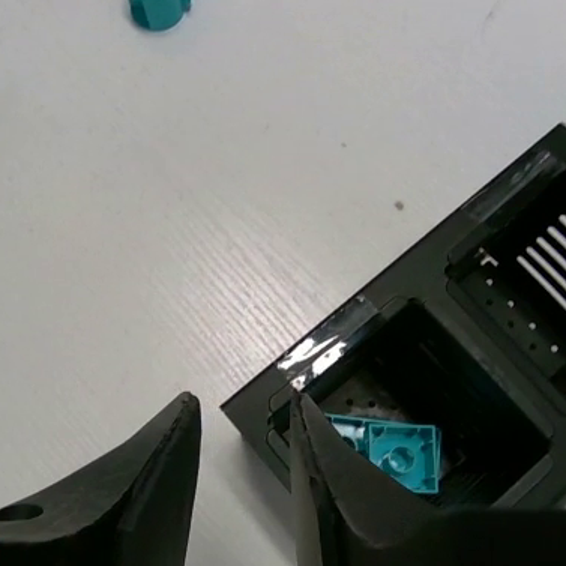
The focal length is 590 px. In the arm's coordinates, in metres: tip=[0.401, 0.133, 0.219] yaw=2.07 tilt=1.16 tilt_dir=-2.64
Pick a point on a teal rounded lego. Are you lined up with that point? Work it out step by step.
Teal rounded lego: at (153, 3)
Spot straight below the gripper: (252, 439)
Offset right in the picture ≈ -0.073 m
Offset up in the picture ≈ 0.297 m
Picture right, in the arm's axes = (cos(yaw), sin(yaw)) = (cos(2.07), sin(2.07)) = (-0.479, 0.878)
Picture up, in the arm's axes = (-sin(yaw), cos(yaw)) = (-0.878, -0.479)
Move = offset right × picture right + offset up × picture up = -0.073 × (-0.479, 0.878) + 0.297 × (-0.878, -0.479) = (-0.226, -0.206) m
Goal = tip + move = (0.401, 0.133) + (-0.226, -0.206) = (0.175, -0.073) m
Distance to move = √((-0.226)² + (-0.206)²) = 0.306 m
Lined up (within 0.02 m)? 0.306 ≥ 0.02, so no
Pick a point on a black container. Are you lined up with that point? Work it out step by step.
Black container: at (554, 311)
Spot straight below the gripper: (252, 439)
Offset right in the picture ≈ 0.164 m
Offset up in the picture ≈ 0.080 m
Picture right, in the arm's axes = (cos(yaw), sin(yaw)) = (cos(2.07), sin(2.07)) = (-0.479, 0.878)
Picture up, in the arm's axes = (-sin(yaw), cos(yaw)) = (-0.878, -0.479)
Move = offset right × picture right + offset up × picture up = 0.164 × (-0.479, 0.878) + 0.080 × (-0.878, -0.479) = (-0.149, 0.106) m
Goal = tip + move = (0.401, 0.133) + (-0.149, 0.106) = (0.252, 0.239) m
Distance to move = √((-0.149)² + 0.106²) = 0.183 m
Lined up (within 0.02 m)? 0.183 ≥ 0.02, so no
